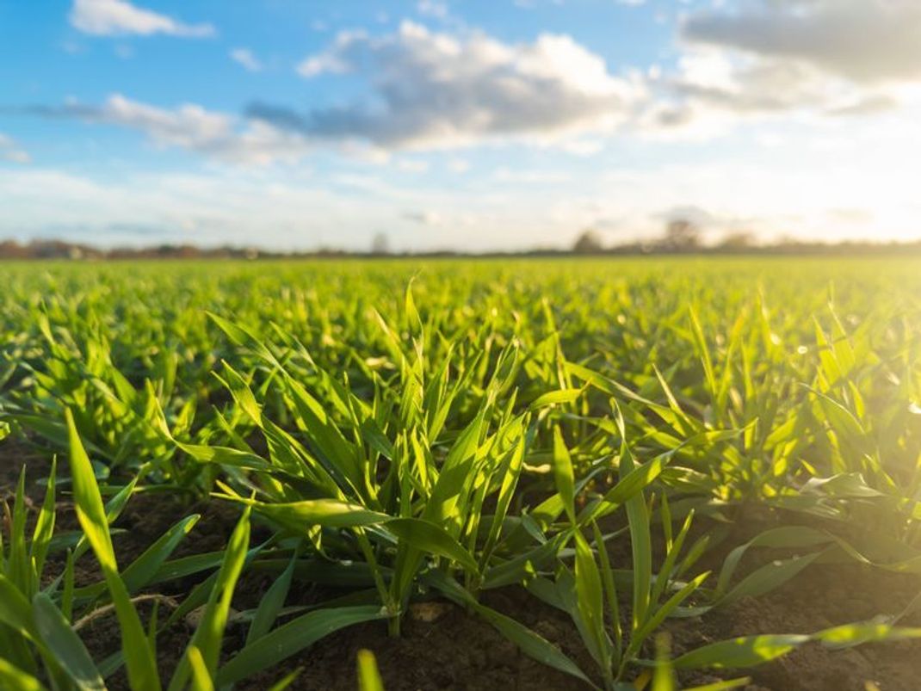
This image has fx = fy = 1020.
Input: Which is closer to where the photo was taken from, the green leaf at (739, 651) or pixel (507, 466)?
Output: The green leaf at (739, 651), it seems.
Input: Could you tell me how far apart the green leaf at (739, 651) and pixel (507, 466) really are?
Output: approx 159 millimeters
